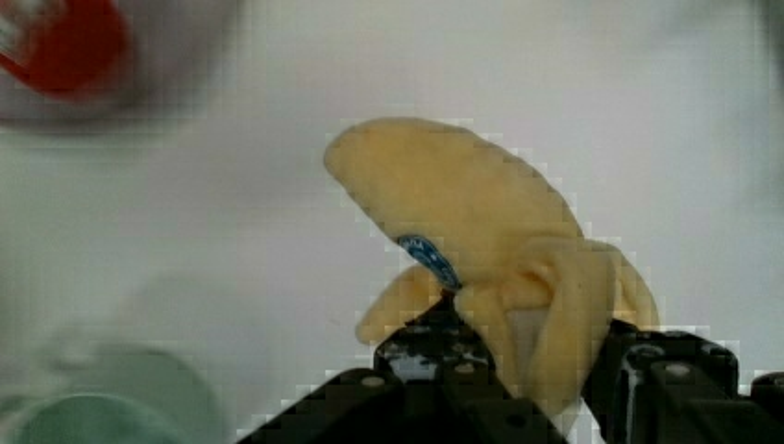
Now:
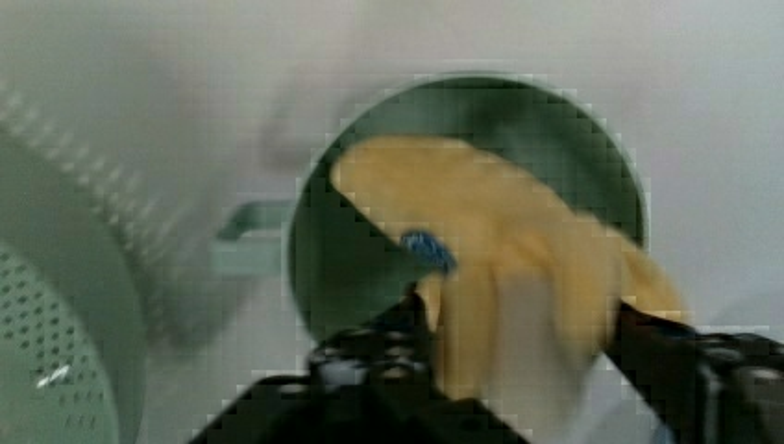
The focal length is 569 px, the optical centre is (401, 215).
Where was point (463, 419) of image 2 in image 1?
on the gripper
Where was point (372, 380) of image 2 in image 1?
on the gripper
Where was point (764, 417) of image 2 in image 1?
on the gripper
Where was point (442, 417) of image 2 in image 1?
on the gripper
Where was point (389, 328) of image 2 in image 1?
on the gripper
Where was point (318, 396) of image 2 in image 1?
on the gripper
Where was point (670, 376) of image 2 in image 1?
on the gripper
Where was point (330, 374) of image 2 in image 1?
on the gripper
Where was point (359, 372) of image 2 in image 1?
on the gripper
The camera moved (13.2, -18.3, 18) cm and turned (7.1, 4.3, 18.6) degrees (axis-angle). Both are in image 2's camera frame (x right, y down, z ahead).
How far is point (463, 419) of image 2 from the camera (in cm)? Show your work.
Same point in image 1: it moves with the camera, so can't triangulate
Depth by eye ~ 8.6 cm
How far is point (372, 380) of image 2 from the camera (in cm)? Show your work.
Same point in image 1: it moves with the camera, so can't triangulate
Depth by eye ~ 10.7 cm
